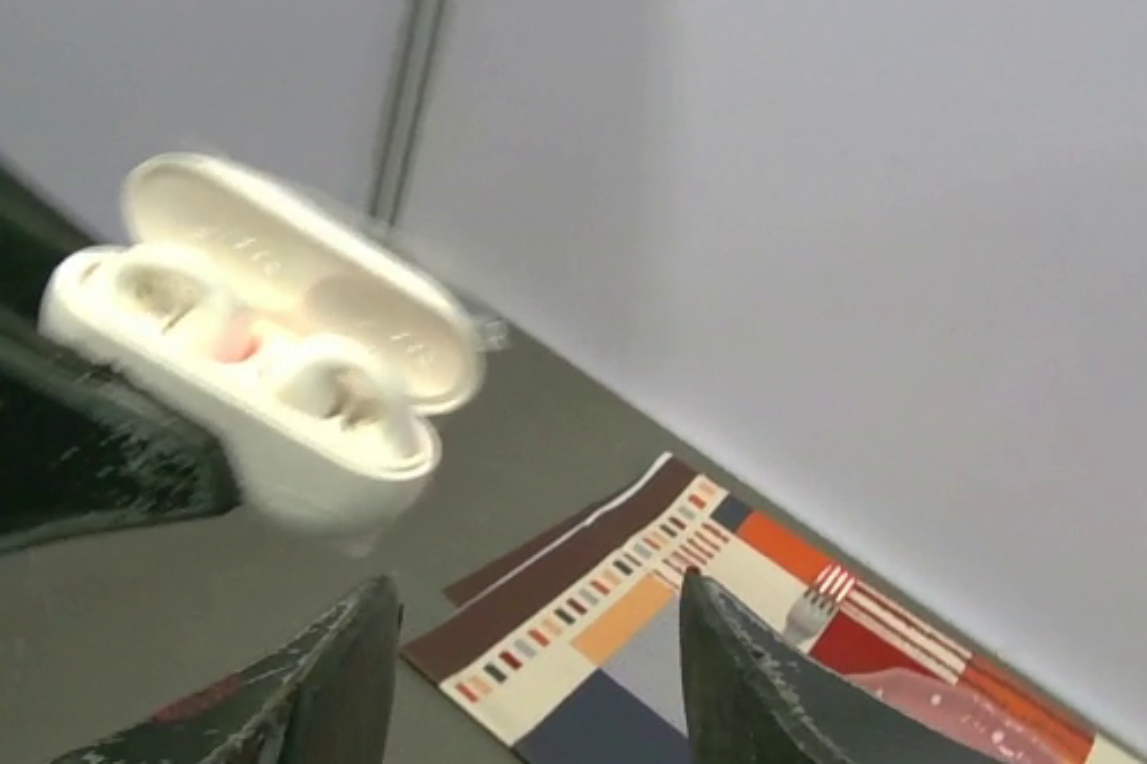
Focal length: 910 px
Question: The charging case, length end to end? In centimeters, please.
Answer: 6.6

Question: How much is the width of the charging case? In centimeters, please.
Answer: 3.9

